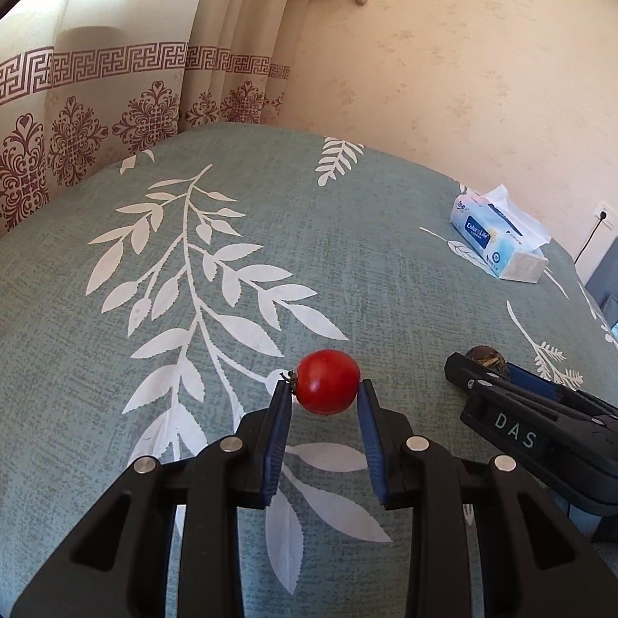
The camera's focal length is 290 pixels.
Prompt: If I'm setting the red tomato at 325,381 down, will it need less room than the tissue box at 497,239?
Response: yes

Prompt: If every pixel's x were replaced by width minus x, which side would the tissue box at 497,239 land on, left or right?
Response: left

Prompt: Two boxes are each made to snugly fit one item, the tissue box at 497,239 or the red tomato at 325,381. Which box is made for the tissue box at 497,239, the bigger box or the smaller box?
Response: the bigger box

